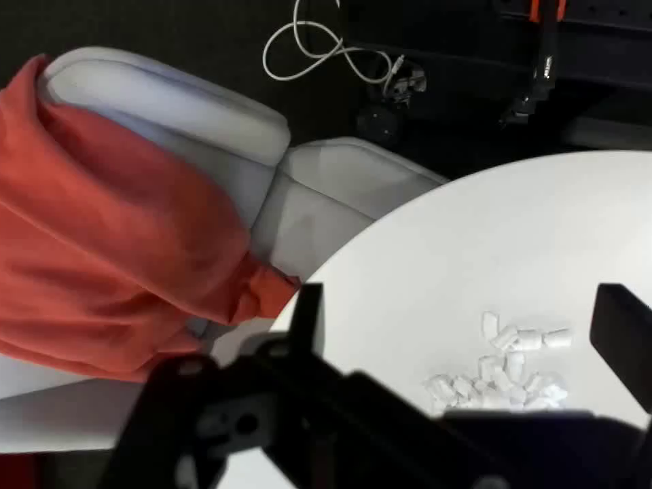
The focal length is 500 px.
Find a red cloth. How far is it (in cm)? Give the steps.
Pixel: (89, 238)
Edge pixels: (15, 357), (166, 153)
Size in the image = √((166 - 15)² + (357 - 153)²) = 254 px
Actual size ≈ 31.6 cm
Distance from the camera = focal length · actual size / size in the image = 500 · 31.6 / 254 = 62.2 cm
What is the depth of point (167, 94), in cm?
62.4
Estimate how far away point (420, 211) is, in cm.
56.5
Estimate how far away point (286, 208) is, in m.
0.888
